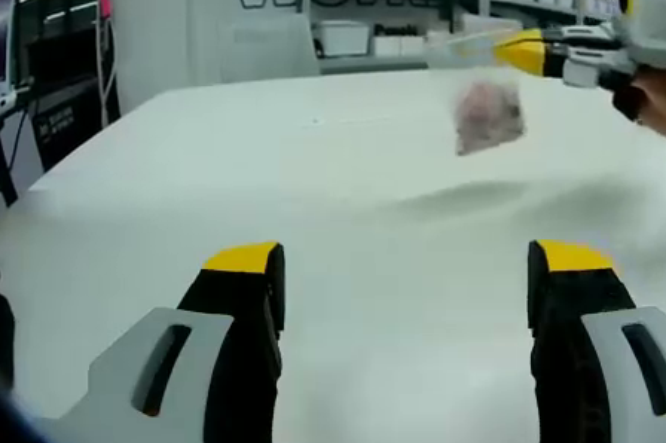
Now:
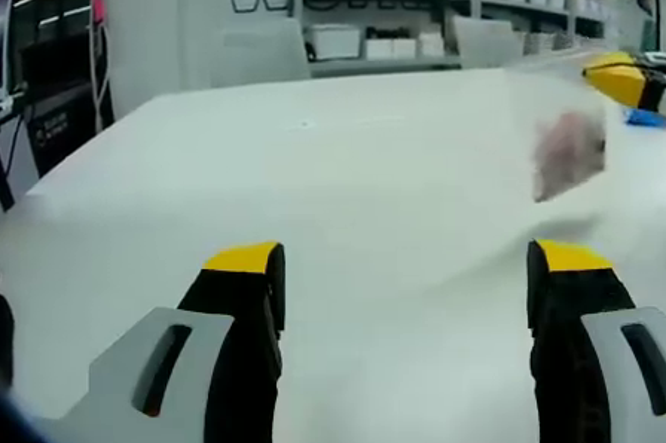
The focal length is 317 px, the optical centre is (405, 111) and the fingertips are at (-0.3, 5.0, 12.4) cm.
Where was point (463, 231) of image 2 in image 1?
[472, 232]
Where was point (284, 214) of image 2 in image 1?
[287, 213]
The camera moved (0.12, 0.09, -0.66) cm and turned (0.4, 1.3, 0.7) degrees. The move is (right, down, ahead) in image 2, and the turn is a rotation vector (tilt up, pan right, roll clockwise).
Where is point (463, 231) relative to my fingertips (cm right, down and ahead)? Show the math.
Match in image 1: (472, 232)
Lens distortion: small
With the camera's turn undone = (472, 232) rotated by (-0.4, -1.3, -0.7) degrees = (466, 233)
Shift in x = 466 - 463 = 3 px, too small to triangulate
Estimated depth ≈ 28.1 cm
Right of the camera ≈ 5.4 cm
Down from the camera ≈ 11.3 cm
Offset = (right, down, depth) - fingertips = (5.4, 11.3, 28.1) - (-0.3, 5.0, 12.4) = (5.7, 6.3, 15.7) cm
Between the fingers? no
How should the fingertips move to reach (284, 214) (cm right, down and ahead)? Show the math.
Match in image 1: (287, 213)
Lens distortion: too large to triangulate
Estimated depth ≈ 30.1 cm
Right of the camera ≈ -12.6 cm
Down from the camera ≈ 10.8 cm
Offset = (right, down, depth) - fingertips = (-12.6, 10.8, 30.1) - (-0.3, 5.0, 12.4) = (-12.3, 5.8, 17.7) cm
Between the fingers? no
